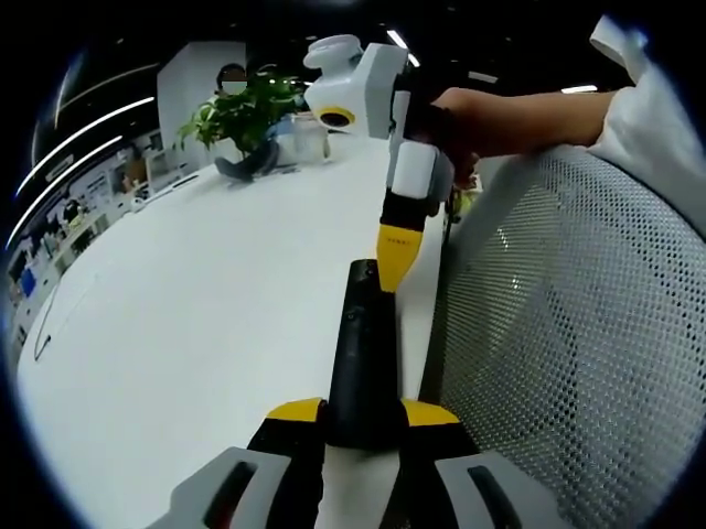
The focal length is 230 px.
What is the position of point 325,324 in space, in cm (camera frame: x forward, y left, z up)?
(16.7, 2.8, -3.0)

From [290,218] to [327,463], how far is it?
0.947ft

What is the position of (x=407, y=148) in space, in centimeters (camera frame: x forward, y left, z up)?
(11.2, -2.4, 7.5)

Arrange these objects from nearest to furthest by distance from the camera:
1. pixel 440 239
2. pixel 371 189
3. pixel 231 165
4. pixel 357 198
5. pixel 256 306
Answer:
pixel 256 306 → pixel 440 239 → pixel 357 198 → pixel 371 189 → pixel 231 165

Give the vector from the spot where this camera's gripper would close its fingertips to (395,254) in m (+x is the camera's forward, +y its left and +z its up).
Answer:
(0.022, -0.022, 0.069)

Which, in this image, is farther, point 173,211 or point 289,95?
point 289,95

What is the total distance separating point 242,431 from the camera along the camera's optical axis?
0.104 meters

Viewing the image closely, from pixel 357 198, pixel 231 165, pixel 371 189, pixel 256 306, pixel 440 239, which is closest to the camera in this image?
pixel 256 306

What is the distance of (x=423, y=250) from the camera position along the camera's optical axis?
228 millimetres

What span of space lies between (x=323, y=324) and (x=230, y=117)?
0.626 metres

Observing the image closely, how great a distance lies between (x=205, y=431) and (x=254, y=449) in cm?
7.9

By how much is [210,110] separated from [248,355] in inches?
26.94

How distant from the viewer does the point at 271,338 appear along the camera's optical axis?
157 mm

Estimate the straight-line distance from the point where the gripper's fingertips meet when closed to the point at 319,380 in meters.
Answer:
0.029

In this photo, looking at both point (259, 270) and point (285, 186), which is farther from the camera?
point (285, 186)

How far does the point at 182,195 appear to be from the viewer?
49.4 centimetres

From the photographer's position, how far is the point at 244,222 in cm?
30.6

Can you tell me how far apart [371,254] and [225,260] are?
0.548 ft

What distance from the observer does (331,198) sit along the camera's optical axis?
35.2 cm

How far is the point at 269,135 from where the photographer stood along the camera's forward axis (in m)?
0.495

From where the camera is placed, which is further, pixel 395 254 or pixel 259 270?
pixel 259 270

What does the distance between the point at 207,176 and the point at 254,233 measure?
620 mm

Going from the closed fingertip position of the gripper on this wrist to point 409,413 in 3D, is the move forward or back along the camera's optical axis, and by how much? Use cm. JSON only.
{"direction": "back", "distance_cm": 3.3}

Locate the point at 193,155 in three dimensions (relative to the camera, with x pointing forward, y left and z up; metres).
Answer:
(1.780, 1.911, 1.419)

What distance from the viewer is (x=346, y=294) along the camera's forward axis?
0.171 metres

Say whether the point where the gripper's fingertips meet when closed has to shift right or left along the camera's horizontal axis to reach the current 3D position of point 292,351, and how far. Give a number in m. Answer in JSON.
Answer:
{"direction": "left", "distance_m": 0.047}

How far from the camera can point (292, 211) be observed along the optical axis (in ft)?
1.056
